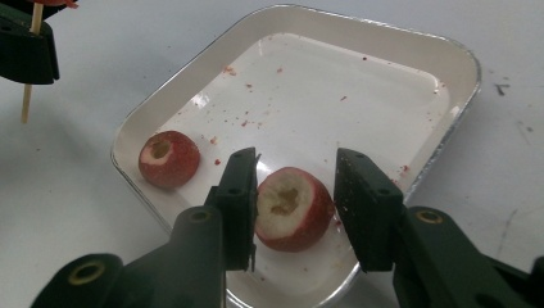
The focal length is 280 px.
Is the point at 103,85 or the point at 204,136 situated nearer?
the point at 204,136

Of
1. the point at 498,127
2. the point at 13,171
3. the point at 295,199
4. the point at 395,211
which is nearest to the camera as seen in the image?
the point at 395,211

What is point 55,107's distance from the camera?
23.5 cm

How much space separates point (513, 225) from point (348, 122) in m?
0.08

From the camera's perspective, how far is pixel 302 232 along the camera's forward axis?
8.6 centimetres

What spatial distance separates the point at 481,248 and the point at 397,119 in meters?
0.06

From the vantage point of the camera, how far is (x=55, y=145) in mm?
204

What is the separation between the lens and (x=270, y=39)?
0.20 meters

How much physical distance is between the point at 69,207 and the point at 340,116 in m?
0.17

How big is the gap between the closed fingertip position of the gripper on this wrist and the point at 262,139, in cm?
4.2

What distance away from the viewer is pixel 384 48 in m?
0.16

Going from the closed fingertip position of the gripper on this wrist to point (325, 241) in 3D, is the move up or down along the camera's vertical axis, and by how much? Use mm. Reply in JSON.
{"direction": "down", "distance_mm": 29}

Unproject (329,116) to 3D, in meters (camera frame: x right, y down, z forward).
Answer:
(0.030, -0.020, 0.147)

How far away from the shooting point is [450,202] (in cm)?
11.1

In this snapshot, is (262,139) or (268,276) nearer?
(268,276)

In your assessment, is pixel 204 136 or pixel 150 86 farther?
pixel 150 86

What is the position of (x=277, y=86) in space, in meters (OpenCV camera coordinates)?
(0.004, -0.041, 0.170)

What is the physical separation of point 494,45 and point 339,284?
0.492 feet

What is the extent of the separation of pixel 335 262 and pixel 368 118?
0.07 metres

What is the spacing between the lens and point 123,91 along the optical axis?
0.22m

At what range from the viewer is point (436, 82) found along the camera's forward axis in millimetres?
140

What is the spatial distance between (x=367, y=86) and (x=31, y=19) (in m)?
0.16

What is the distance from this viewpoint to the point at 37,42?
11.1cm

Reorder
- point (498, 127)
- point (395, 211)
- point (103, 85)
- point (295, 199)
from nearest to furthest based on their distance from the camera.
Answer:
point (395, 211) → point (295, 199) → point (498, 127) → point (103, 85)

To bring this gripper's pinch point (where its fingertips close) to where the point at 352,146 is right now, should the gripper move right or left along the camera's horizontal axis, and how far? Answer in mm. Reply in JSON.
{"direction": "right", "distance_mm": 29}

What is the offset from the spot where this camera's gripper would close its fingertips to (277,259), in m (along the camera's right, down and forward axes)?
(-0.006, 0.037, 0.002)

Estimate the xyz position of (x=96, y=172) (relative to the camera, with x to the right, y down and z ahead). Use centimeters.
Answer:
(-11.1, 1.2, 17.6)
